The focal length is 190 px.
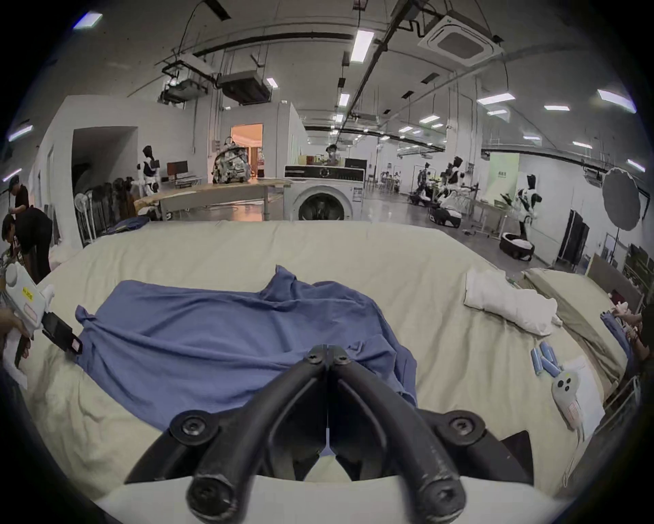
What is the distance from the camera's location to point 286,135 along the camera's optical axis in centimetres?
520.5

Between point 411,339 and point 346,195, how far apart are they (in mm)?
1245

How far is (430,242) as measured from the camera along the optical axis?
75.0 centimetres

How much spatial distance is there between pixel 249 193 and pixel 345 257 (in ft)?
2.88

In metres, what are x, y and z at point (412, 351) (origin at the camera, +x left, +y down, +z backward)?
(-0.137, 0.144, -0.271)

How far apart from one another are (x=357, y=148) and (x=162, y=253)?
7.96 meters

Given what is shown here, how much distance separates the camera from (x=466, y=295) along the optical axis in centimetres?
39.0

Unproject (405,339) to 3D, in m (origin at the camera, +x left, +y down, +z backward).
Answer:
(-0.132, 0.131, -0.294)

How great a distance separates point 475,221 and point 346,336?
6056 millimetres

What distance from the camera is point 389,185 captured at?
6835 mm

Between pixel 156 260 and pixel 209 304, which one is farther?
pixel 156 260

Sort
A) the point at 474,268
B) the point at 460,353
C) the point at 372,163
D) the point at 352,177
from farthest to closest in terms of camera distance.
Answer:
the point at 372,163
the point at 352,177
the point at 474,268
the point at 460,353

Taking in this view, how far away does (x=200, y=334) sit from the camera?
275 mm

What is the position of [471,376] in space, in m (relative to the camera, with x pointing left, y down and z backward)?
(-0.225, 0.178, -0.210)

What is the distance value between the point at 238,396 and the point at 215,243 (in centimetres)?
55.6

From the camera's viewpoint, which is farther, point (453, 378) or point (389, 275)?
point (389, 275)

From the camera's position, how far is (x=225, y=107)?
14.685ft

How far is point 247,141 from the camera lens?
540.8 cm

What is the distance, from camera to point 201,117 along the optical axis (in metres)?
3.99

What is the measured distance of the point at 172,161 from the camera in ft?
12.57

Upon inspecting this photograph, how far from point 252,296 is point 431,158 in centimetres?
813.5

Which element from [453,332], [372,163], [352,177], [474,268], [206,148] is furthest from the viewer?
[372,163]

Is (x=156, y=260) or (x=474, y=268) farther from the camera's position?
(x=474, y=268)
